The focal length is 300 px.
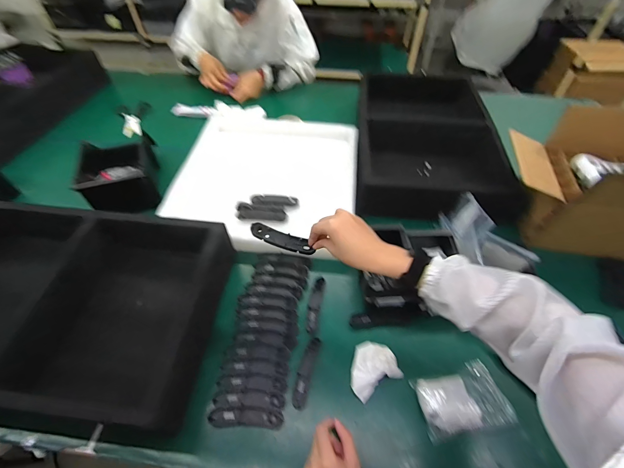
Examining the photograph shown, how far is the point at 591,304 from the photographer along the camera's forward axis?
67.7 centimetres

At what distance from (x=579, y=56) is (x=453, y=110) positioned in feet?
5.547

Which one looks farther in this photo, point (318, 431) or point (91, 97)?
point (91, 97)

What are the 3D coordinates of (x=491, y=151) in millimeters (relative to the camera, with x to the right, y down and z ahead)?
(497, -228, 839)

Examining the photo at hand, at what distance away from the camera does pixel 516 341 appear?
36.1 cm

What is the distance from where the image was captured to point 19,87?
3.455 ft

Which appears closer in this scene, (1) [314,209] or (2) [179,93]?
(1) [314,209]

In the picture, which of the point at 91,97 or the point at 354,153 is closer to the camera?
the point at 354,153

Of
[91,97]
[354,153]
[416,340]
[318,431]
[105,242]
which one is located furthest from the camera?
[91,97]

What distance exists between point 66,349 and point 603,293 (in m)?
1.103

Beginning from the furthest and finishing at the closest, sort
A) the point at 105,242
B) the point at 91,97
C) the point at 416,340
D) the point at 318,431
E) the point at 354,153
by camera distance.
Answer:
1. the point at 91,97
2. the point at 354,153
3. the point at 105,242
4. the point at 416,340
5. the point at 318,431

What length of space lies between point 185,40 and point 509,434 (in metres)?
1.539

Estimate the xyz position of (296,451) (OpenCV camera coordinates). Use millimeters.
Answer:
(-25, 351, 490)

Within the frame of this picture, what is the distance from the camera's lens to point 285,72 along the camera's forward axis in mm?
1157

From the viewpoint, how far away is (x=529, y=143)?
69.6 cm

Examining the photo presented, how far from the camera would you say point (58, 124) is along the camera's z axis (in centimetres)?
94.7

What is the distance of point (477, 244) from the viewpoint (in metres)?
0.643

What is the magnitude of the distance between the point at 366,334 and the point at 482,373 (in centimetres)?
21.3

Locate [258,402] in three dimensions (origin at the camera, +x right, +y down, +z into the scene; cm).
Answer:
(-9.4, 29.3, 52.8)

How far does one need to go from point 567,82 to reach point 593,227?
6.774ft

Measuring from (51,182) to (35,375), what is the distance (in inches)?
25.95

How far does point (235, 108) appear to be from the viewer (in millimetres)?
1120

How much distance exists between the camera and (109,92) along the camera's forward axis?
3.811 ft
